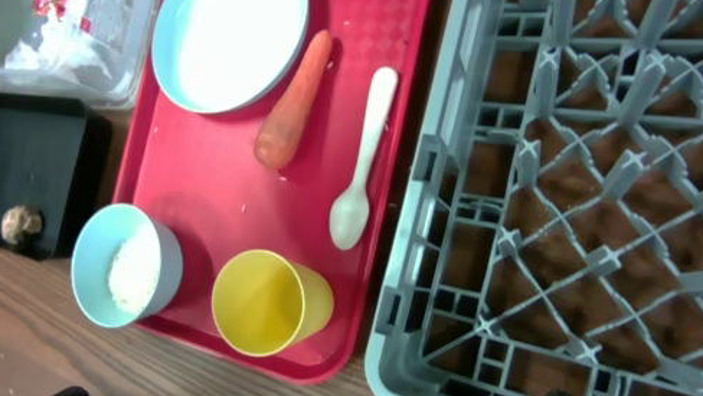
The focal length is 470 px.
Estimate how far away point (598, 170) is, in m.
0.319
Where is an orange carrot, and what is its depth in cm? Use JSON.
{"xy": [285, 121], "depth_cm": 40.4}
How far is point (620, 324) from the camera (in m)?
0.305
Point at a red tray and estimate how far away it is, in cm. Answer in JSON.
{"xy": [235, 206], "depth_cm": 45.2}
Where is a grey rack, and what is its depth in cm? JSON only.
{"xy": [654, 64], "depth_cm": 24.2}
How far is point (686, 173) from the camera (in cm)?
29.0
